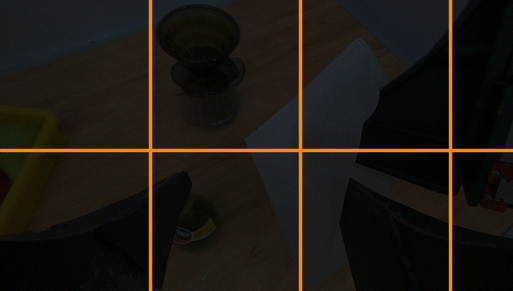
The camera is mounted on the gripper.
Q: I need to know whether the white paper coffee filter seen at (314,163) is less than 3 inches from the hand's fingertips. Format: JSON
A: {"result": true}
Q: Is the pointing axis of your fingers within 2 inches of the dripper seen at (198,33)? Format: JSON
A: {"result": false}
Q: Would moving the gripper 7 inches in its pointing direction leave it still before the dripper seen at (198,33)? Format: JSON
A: {"result": true}
